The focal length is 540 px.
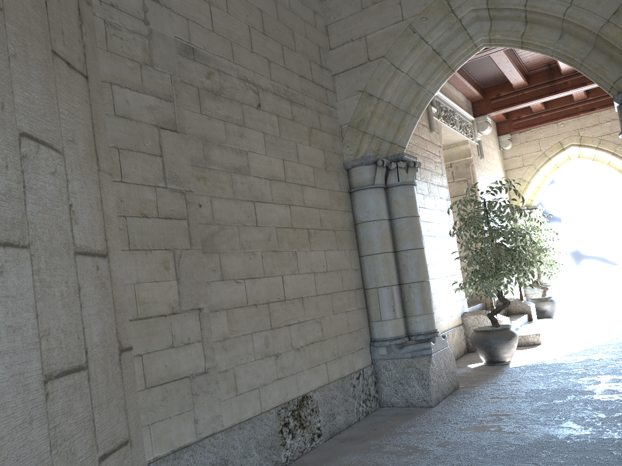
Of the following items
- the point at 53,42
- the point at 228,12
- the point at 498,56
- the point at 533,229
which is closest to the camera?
the point at 53,42

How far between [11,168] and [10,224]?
157mm

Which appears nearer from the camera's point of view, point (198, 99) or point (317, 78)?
point (198, 99)

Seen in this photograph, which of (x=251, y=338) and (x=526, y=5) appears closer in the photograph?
(x=251, y=338)

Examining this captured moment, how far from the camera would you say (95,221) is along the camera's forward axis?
190 cm

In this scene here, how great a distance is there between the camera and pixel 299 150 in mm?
3341

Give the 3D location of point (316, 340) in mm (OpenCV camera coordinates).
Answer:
(34, 490, 3187)

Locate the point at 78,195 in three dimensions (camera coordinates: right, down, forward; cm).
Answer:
(-78, -21, 180)

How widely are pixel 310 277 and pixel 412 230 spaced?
3.14 feet

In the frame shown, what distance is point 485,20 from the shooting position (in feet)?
11.4

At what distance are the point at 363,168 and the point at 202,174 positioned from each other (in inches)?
59.8

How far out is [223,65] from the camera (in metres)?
2.81

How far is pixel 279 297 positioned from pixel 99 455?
140cm

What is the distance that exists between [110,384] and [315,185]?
198cm

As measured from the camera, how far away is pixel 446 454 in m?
2.58

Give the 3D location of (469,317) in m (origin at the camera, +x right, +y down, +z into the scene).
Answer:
(1.65, 0.62, 5.59)

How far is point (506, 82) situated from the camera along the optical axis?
725 cm

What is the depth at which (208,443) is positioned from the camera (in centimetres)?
230

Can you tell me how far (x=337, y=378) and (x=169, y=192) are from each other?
1.62 metres

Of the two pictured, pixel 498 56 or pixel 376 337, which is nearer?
pixel 376 337

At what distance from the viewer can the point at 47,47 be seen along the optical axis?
68.0 inches

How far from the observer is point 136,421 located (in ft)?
6.57

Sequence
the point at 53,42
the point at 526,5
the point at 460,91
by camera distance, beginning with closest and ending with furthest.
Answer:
the point at 53,42 < the point at 526,5 < the point at 460,91
